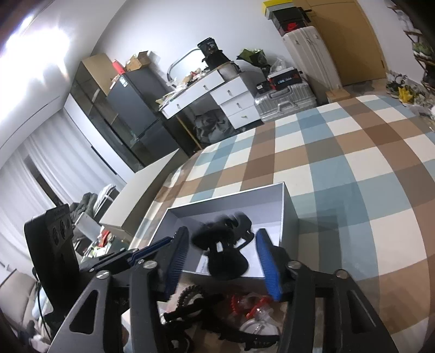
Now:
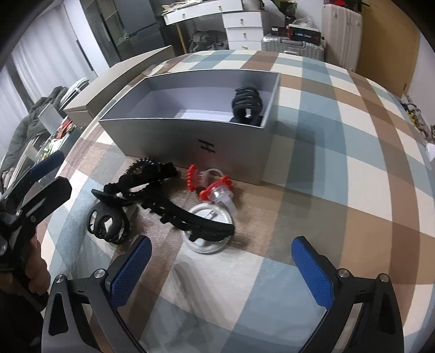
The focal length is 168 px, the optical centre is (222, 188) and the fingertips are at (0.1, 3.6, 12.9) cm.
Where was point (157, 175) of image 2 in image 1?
[208, 303]
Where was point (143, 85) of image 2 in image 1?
[170, 215]
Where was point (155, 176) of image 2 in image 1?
[206, 304]
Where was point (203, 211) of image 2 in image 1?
[252, 326]
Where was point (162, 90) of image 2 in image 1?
[188, 216]
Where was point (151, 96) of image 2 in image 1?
[180, 222]
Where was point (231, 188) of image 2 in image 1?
[271, 304]
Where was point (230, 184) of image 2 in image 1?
[269, 301]
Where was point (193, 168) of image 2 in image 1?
[235, 297]
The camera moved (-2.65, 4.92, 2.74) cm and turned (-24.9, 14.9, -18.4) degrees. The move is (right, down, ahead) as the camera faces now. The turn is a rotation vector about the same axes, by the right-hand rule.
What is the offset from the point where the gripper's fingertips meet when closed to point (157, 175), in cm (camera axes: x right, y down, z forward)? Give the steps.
Match in image 1: (208, 303)
Lens distortion: too large to triangulate
Depth by eye ≈ 14.7 cm
Right of the camera ≈ -6.1 cm
Down from the camera ≈ -1.2 cm
Offset = (right, down, depth) − fingertips = (-6.1, -1.2, 14.7) − (0.1, 3.6, 12.9) = (-6.2, -4.8, 1.8) cm
Between the fingers? no
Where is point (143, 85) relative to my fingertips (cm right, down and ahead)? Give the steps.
Match in image 1: (170, 215)
Lens distortion: too large to triangulate
Depth by eye ≈ 18.3 cm
Right of the camera ≈ -11.1 cm
Down from the camera ≈ -14.4 cm
Offset = (right, down, depth) − fingertips = (-11.1, -14.4, 18.3) − (0.1, 3.6, 12.9) = (-11.2, -18.0, 5.4) cm
Between the fingers? no
